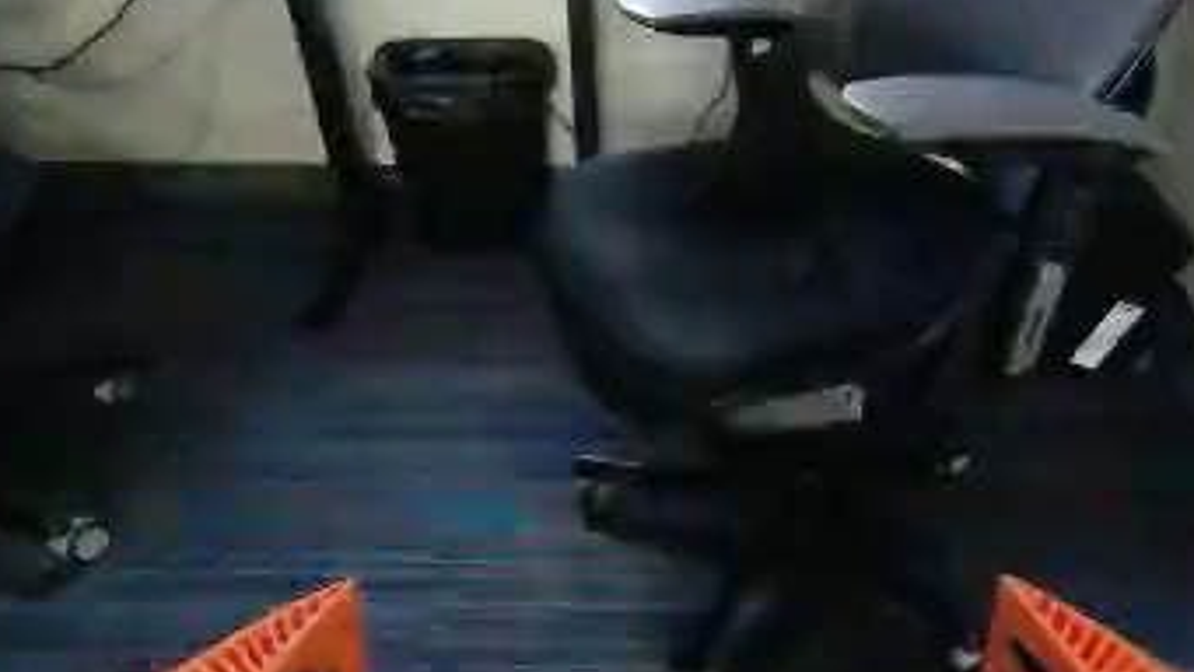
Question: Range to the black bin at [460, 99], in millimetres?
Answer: 1722

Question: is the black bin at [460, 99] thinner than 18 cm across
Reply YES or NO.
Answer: NO.

